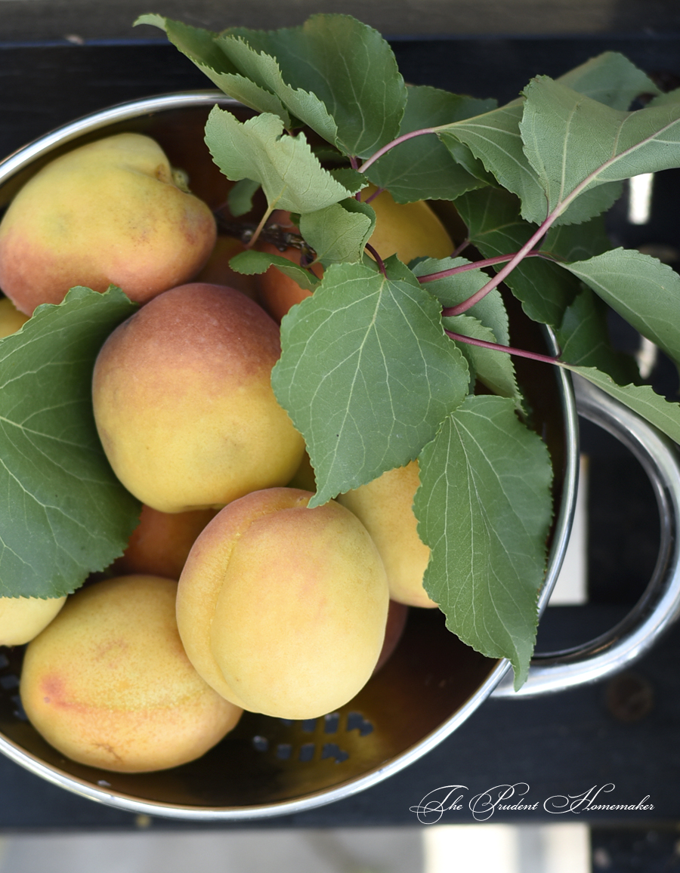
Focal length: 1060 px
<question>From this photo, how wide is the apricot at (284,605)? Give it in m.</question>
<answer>0.049 meters</answer>
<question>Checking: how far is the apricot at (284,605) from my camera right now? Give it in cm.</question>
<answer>24.3 centimeters</answer>
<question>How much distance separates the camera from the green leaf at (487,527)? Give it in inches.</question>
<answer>10.2 inches</answer>
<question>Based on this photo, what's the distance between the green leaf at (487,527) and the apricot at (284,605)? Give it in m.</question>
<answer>0.054 meters</answer>
